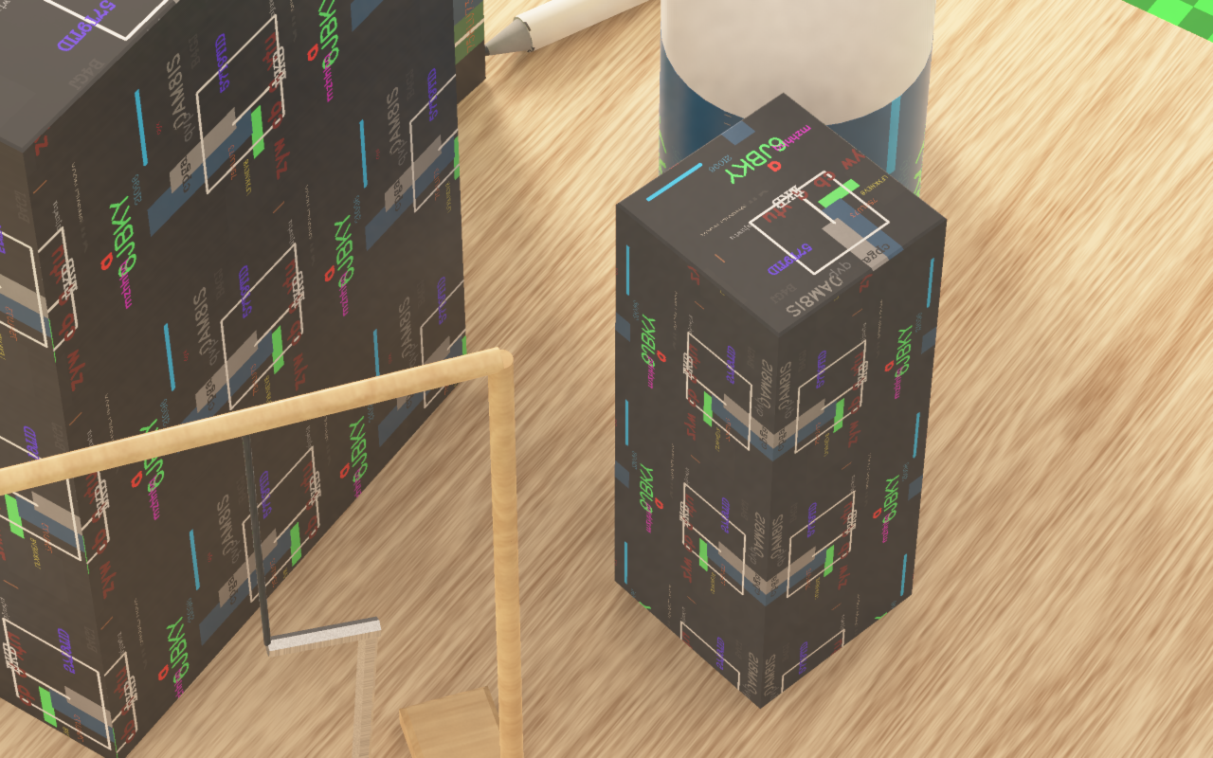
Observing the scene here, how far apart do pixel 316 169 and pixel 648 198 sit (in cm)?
10.6

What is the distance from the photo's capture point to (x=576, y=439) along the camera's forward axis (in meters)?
1.436

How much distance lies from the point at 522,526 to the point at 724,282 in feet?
0.677

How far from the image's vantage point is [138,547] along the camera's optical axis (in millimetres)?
1291

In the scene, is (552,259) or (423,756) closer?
(423,756)

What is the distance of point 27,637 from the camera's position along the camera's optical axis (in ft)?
4.340

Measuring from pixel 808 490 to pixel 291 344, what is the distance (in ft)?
0.562

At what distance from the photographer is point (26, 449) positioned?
1.239 m

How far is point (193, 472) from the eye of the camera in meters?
1.301

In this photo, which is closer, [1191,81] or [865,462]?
[865,462]

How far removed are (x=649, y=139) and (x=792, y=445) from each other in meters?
0.285

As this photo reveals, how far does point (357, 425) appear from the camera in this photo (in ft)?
4.571

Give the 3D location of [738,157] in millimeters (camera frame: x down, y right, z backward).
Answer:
(-67, 40, -1264)

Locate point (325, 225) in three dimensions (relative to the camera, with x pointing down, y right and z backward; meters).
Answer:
(-0.048, -0.088, -1.306)

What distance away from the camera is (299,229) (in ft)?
4.236

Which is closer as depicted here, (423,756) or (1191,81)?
(423,756)

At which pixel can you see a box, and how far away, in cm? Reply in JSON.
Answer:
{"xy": [772, 394], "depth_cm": 124.0}

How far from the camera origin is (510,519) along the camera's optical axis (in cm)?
115.4
